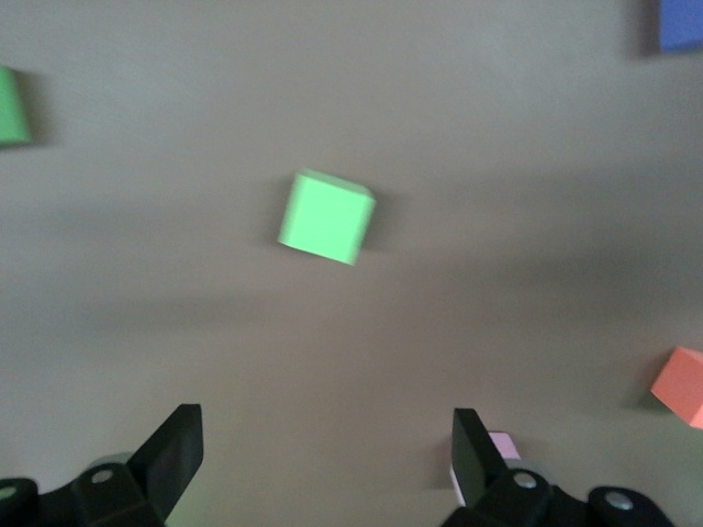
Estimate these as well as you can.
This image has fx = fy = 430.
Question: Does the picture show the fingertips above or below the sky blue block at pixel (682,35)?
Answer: Below.

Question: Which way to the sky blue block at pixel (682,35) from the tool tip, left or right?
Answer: Right.

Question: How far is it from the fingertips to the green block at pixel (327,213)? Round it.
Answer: 22 centimeters.

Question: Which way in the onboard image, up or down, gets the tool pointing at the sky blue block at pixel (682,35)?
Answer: Up.

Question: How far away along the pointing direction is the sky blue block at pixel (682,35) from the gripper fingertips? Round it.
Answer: 23 centimeters.

